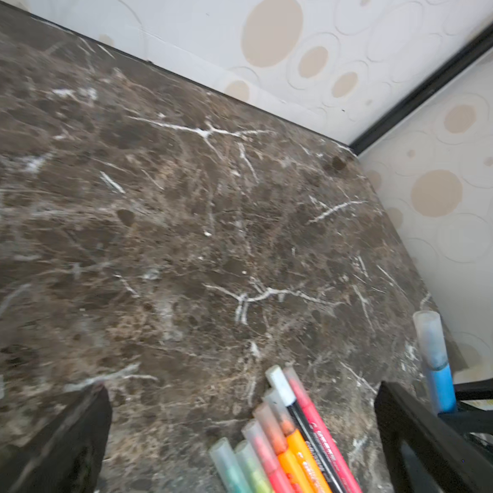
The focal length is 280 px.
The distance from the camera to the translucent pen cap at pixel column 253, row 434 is 22.9 cm.
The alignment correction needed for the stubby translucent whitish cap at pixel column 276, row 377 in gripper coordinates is 3.1 cm right and 13.8 cm down.
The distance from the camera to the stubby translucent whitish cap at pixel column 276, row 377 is 26.3 cm.
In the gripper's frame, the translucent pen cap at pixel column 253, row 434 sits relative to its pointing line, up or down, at 14.6 cm down.
